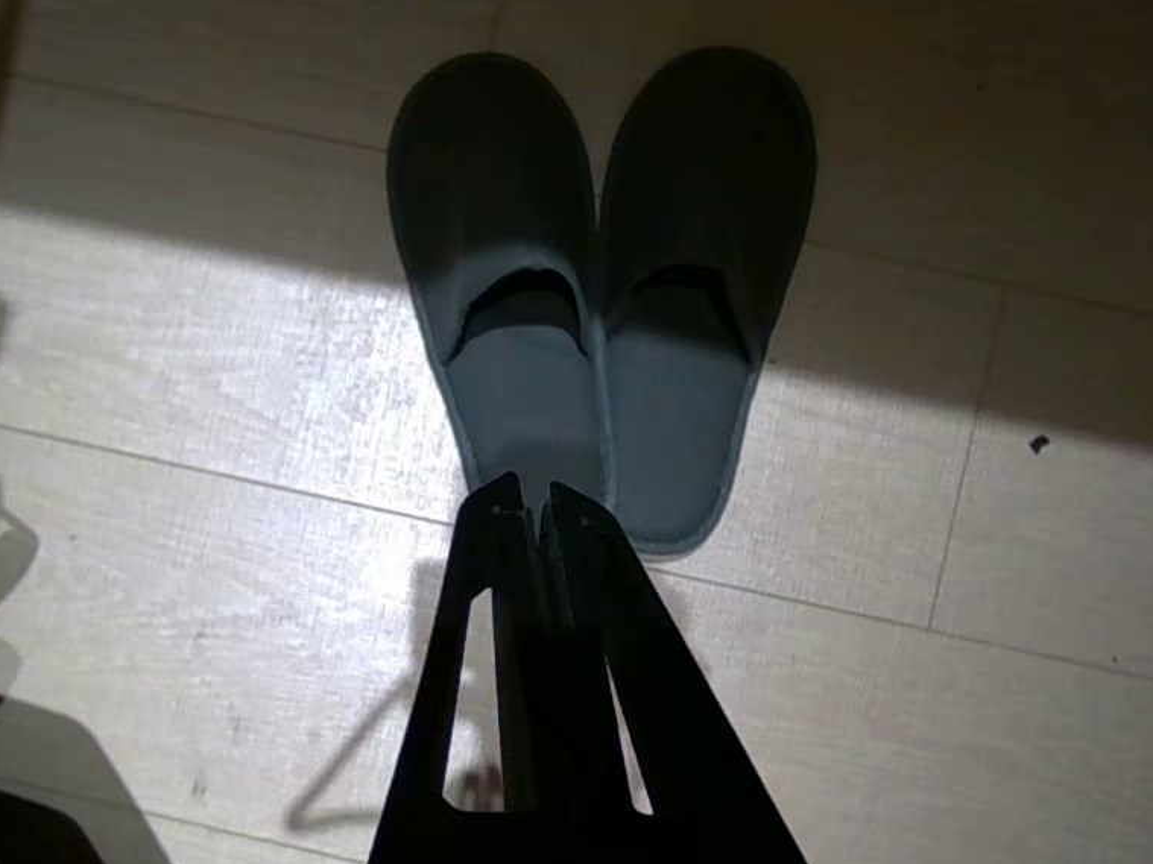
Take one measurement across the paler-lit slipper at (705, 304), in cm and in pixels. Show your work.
Real span ≈ 9.8 cm
Endpoints: (600, 280), (775, 320)
Span in pixels = √((775 − 600)² + (320 − 280)²) = 180 px
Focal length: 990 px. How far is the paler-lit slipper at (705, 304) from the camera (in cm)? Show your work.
Distance from the camera = focal length × real span ÷ span in pixels = 990 × 9.8 ÷ 180 = 53.9 cm
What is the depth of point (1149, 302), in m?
0.539
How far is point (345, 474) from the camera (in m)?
0.549
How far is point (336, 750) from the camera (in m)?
0.550
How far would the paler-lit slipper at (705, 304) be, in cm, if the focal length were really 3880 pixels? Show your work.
Distance from the camera = focal length × real span ÷ span in pixels = 3880 × 9.8 ÷ 180 = 211.2 cm
